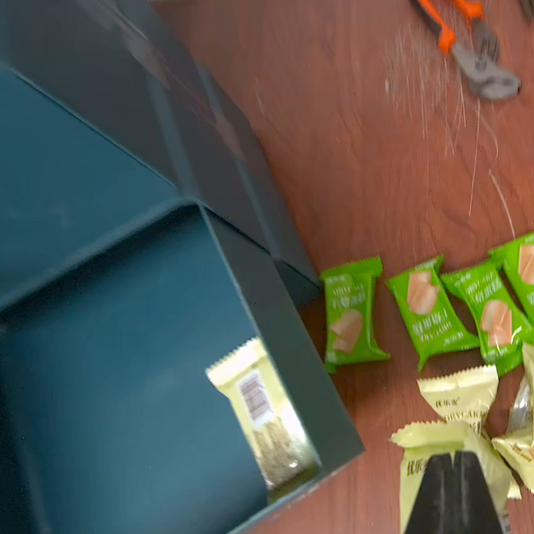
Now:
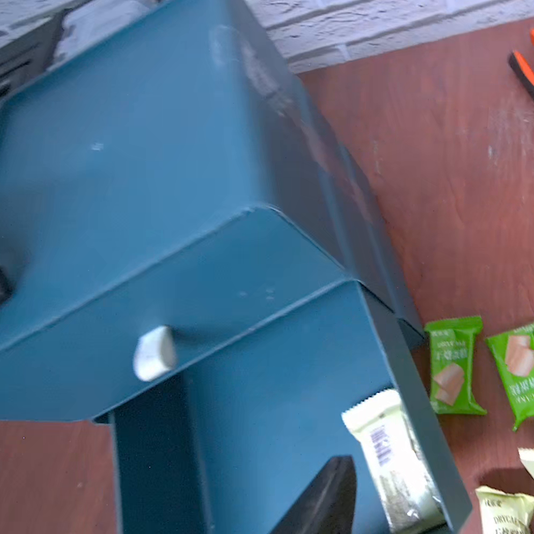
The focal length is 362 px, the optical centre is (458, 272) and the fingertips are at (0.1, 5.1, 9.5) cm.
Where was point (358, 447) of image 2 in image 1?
[227, 403]
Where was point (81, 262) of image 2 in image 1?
out of view
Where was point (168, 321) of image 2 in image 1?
out of view
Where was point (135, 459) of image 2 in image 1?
out of view
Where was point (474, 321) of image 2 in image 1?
[372, 263]
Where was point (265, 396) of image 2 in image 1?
[107, 370]
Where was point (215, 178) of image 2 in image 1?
out of view
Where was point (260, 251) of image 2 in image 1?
[25, 149]
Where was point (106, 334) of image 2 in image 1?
out of view
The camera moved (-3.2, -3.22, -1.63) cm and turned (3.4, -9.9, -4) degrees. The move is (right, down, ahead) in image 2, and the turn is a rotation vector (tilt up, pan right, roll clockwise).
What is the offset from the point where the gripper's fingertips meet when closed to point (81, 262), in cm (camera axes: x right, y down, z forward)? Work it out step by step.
Same point in image 1: out of view, so can't triangulate
Depth ≈ 15.6 cm
Right of the camera = (x - centre x) · depth / focal length = (81 - 458) · 15.6 / 362 = -16.2 cm
Down from the camera = (y - centre y) · depth / focal length = (262 - 272) · 15.6 / 362 = -0.4 cm
Offset = (right, down, depth) - fingertips = (-16.2, -0.4, 15.6) - (0.1, 5.1, 9.5) = (-16.3, -5.5, 6.1) cm
Is that point where the fingertips would close? no
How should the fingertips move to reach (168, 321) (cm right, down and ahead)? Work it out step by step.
Same point in image 1: out of view, so can't triangulate
Depth ≈ 17.3 cm
Right of the camera = (x - centre x) · depth / focal length = (168 - 458) · 17.3 / 362 = -13.9 cm
Down from the camera = (y - centre y) · depth / focal length = (321 - 272) · 17.3 / 362 = 2.3 cm
Offset = (right, down, depth) - fingertips = (-13.9, 2.3, 17.3) - (0.1, 5.1, 9.5) = (-14.0, -2.8, 7.8) cm
Is that point where the fingertips would close? no
